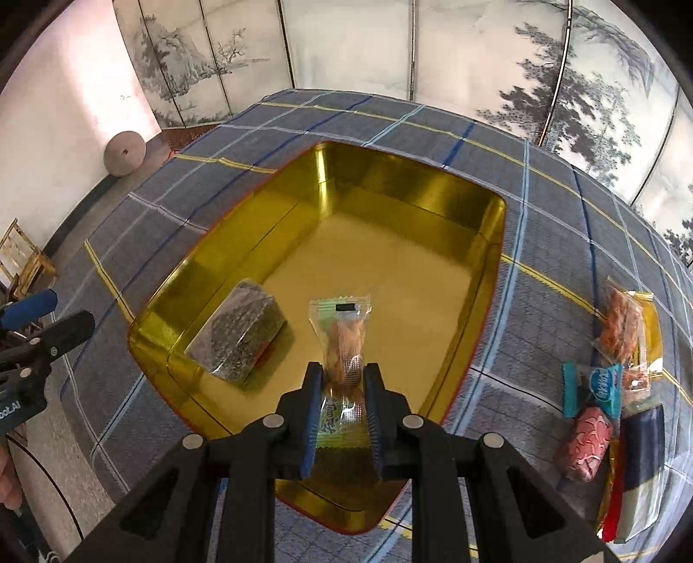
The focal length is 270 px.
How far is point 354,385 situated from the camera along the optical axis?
0.116 m

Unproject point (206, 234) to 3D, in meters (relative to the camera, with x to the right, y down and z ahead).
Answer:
(-0.091, -0.044, 0.159)

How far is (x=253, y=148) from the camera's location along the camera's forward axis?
12.53 inches

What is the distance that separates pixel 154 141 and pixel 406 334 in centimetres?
311.8

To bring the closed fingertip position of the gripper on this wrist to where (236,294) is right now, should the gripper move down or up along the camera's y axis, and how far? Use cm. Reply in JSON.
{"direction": "up", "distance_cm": 4.0}

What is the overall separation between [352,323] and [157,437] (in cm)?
16.1

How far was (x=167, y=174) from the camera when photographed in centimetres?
31.7

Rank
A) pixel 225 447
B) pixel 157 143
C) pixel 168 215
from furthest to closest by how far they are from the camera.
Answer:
pixel 157 143
pixel 168 215
pixel 225 447

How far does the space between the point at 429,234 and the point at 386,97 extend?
1.323 ft

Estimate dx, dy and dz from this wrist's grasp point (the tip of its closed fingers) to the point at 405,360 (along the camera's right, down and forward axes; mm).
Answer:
(39, 2, 32)

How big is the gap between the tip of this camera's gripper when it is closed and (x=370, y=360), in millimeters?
38

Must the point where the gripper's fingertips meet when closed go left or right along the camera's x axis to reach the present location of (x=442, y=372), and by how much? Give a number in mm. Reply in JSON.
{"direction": "right", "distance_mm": 62}

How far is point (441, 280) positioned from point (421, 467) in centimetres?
15.3

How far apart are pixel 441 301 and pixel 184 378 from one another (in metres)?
0.192

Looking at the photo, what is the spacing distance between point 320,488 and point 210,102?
171.7 cm

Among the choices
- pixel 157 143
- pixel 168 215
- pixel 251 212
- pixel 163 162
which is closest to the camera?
pixel 251 212

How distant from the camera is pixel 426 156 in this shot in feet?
0.922

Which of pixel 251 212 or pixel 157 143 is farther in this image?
pixel 157 143

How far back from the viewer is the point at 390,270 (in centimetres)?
19.7

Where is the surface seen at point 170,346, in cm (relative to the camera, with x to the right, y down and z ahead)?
(-12.6, 3.5, 16.6)

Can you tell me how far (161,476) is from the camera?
0.048 meters

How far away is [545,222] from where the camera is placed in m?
0.219

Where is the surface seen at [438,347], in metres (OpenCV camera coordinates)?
(0.063, 0.031, 0.163)

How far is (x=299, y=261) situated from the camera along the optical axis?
0.206 m

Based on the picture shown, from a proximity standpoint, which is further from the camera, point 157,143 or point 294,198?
point 157,143

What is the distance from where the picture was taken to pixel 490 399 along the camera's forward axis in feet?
0.463

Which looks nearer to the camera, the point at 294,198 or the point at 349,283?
the point at 349,283
